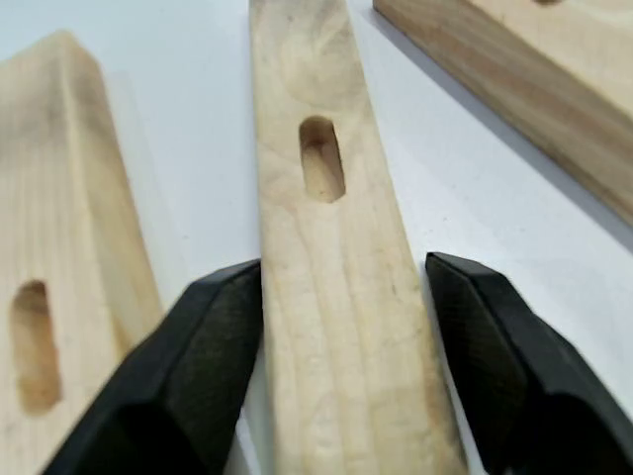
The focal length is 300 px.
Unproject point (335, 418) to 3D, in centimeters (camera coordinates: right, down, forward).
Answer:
(0.2, 3.6, 6.6)

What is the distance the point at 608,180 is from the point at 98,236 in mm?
159

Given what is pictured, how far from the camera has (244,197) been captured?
0.375ft

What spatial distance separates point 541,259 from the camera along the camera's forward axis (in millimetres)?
97

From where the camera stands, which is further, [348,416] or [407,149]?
[407,149]

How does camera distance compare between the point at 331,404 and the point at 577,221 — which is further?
the point at 577,221

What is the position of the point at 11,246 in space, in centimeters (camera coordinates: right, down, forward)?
(-9.6, -0.2, 9.0)

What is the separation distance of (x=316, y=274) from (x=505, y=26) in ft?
0.330

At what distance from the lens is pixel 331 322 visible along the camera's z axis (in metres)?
0.074

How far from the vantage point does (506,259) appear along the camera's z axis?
3.85 inches

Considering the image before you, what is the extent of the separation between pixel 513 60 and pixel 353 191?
7.3 centimetres

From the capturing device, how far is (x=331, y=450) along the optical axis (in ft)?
0.209

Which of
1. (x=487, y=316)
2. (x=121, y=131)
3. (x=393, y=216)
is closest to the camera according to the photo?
(x=487, y=316)

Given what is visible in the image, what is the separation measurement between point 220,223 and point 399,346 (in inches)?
3.01

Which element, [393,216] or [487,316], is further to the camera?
[393,216]

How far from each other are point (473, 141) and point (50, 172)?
14.9 cm

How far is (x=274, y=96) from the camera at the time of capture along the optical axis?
0.104m

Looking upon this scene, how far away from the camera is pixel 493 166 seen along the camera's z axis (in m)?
0.111

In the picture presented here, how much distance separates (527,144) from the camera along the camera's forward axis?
11.3 cm

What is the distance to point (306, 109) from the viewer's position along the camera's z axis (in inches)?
4.01

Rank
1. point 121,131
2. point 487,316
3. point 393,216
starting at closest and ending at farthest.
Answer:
point 487,316 → point 393,216 → point 121,131

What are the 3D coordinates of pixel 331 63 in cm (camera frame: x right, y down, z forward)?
(0.1, -6.9, 10.9)

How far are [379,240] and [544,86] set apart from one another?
0.076 m
